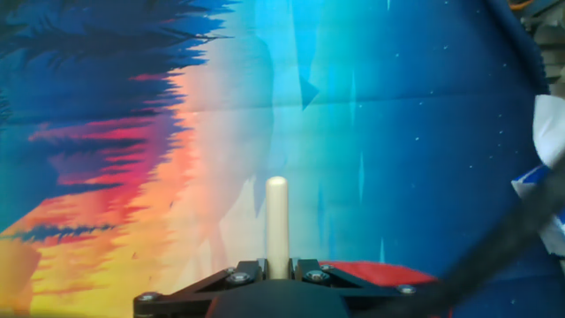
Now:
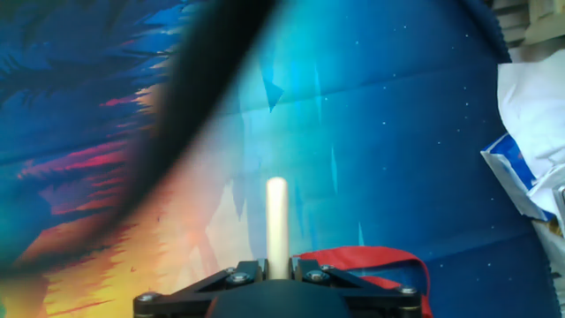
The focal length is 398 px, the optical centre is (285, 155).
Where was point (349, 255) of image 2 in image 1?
[368, 271]
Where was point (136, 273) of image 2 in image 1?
[137, 260]
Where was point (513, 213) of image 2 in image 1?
[540, 251]
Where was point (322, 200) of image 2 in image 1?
[344, 209]
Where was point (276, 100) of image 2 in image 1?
[310, 99]
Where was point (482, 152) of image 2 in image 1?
[513, 182]
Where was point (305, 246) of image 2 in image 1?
[322, 254]
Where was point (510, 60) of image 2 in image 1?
[549, 92]
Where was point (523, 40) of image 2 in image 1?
[559, 77]
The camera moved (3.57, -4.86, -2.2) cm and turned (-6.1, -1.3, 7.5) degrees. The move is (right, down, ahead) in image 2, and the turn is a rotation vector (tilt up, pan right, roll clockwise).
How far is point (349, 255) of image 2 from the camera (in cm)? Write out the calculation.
Match in image 1: (368, 271)
Lens distortion: small
Corrected for the turn = (368, 271) rotated by (6.1, 1.3, -7.5) degrees = (387, 215)
Disparity in y = 215 - 255 = -40 px
Pixels from centre = 215 - 155 = 60 px
Depth = (focal length · move down - pixels from centre · move ahead) / disparity = (398 · (-4.86) - 60 · (-2.2)) / (-40) = (-1934.28 - (-132)) / (-40) = -1802.28 / (-40) = 45.1 cm
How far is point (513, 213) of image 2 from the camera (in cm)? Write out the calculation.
Match in image 1: (540, 251)
Lens distortion: small
Corrected for the turn = (540, 251) rotated by (6.1, 1.3, -7.5) degrees = (556, 174)
Disparity in x = 556 - 513 = 43 px
Pixels from centre = 556 - 285 = 271 px
Depth = (focal length · move right - pixels from centre · move ahead) / disparity = (398 · 3.57 - 271 · (-2.2)) / 43 = (1420.86 - (-596.2)) / 43 = 2017.06 / 43 = 46.9 cm
